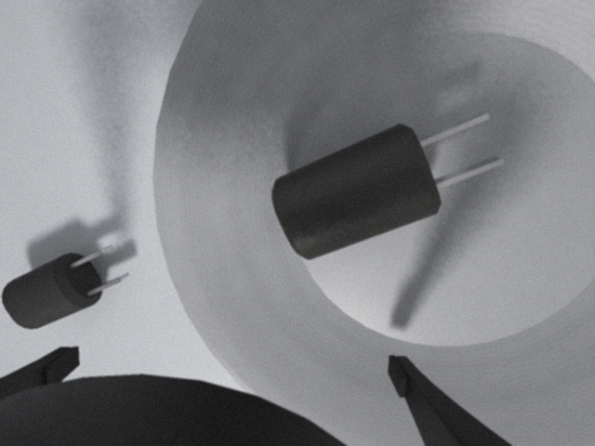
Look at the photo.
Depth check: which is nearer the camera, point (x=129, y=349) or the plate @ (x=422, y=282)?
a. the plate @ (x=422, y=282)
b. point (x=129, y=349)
a
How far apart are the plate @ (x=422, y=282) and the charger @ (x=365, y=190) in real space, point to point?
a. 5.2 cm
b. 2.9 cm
a
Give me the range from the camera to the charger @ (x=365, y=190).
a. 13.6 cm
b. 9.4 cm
b
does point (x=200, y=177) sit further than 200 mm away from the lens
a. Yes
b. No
b
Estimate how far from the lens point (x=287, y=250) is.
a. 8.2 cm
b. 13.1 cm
b
